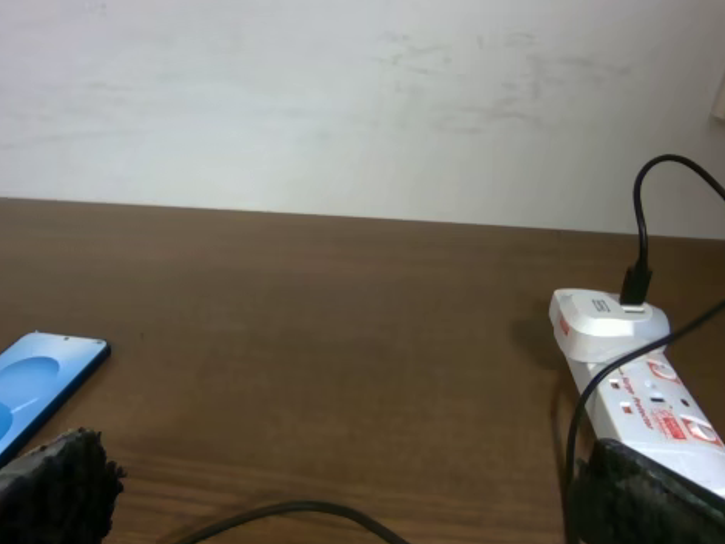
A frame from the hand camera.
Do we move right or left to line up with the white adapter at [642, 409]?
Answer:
The white adapter at [642, 409]? right.
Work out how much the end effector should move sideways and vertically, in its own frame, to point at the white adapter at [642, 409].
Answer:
Shift 18.1 cm right and 13.3 cm down.
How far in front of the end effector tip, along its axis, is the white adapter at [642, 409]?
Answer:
About 17.6 cm, forward only.
